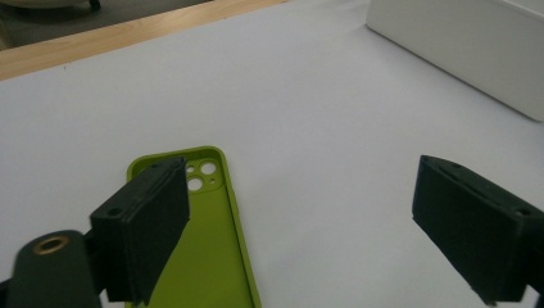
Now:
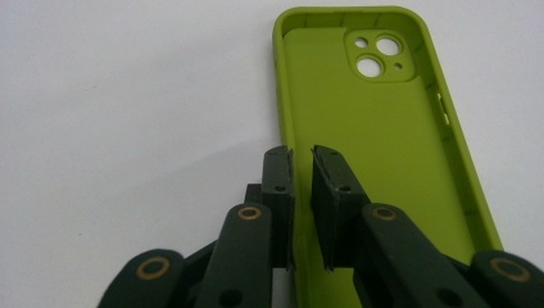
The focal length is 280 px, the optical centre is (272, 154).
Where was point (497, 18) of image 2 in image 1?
[279, 139]
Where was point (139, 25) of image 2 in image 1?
[39, 178]
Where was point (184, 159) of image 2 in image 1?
hidden
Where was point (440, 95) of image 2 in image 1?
[232, 196]
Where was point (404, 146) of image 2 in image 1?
[211, 232]
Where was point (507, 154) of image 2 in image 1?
[277, 225]
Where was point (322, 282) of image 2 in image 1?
out of view
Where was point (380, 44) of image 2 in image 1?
[203, 167]
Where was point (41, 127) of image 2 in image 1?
out of view
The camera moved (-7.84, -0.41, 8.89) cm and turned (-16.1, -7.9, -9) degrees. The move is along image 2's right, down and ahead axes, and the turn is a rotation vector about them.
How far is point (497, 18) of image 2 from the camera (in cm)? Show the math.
Match in image 1: (279, 139)
Lens distortion: small
With the camera's turn undone = (279, 139) rotated by (16.1, 7.9, 9) degrees = (329, 61)
Shift in x = 329 - 497 = -168 px
Pixels from centre = 329 - 272 = 57 px
Depth = (focal length * move right - pixels from centre * move ahead) / shift = (280 * (-7.84) - 57 * 8.89) / (-168) = (-2195.2 - 506.73) / (-168) = -2701.93 / (-168) = 16.1 cm
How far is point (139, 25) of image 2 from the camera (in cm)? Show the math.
Match in image 1: (39, 178)
Lens distortion: small
With the camera's turn undone = (39, 178) rotated by (16.1, 7.9, 9) degrees = (97, 68)
Shift in y = 68 - 25 = 43 px
Pixels from centre = 68 - 154 = -86 px
Depth = (focal length * move down - pixels from centre * move ahead) / shift = (280 * (-0.41) - (-86) * 8.89) / 43 = (-114.8 - (-764.54)) / 43 = 649.74 / 43 = 15.1 cm
